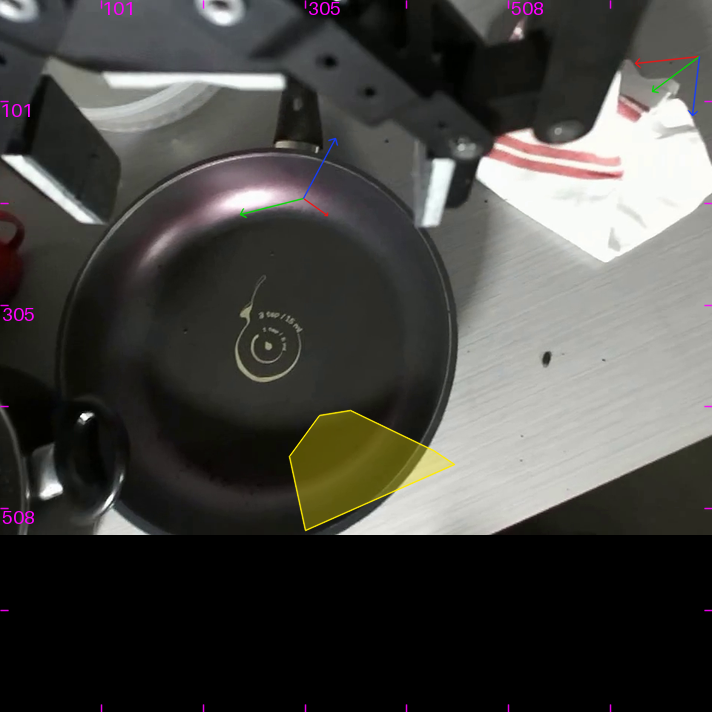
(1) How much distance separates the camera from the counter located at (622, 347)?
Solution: 43.2 centimetres.
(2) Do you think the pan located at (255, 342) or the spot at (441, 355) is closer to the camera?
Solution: The spot at (441, 355).
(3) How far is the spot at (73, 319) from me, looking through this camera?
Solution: 42.8 centimetres.
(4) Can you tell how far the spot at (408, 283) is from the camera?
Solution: 45.2 centimetres.
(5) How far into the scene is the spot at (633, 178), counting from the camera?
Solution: 46.0 centimetres.
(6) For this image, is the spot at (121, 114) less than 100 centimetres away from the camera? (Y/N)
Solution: Y.
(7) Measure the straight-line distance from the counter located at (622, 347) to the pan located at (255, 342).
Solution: 30.1 centimetres.
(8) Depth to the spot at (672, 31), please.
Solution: 50.5 centimetres.
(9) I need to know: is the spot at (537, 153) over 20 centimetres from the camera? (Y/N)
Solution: Y.
